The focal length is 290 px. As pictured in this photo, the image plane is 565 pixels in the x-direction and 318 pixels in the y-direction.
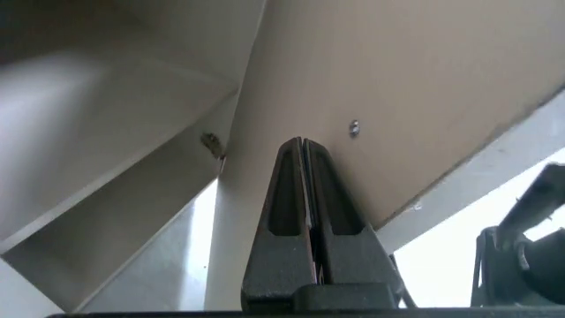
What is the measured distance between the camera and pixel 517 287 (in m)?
0.382

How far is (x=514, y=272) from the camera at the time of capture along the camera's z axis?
391 millimetres
